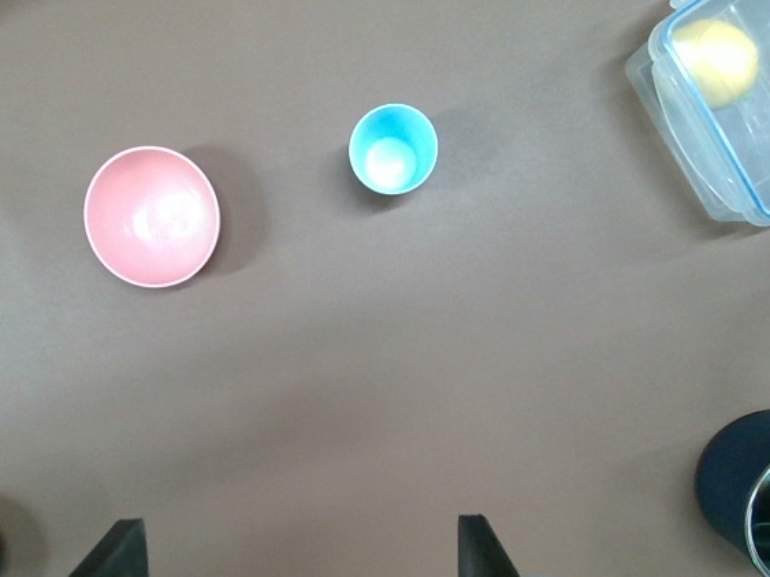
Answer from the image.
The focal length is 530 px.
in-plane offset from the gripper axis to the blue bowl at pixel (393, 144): 2.7 in to the right and 8.0 in up
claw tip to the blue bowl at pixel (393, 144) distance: 17.5 in
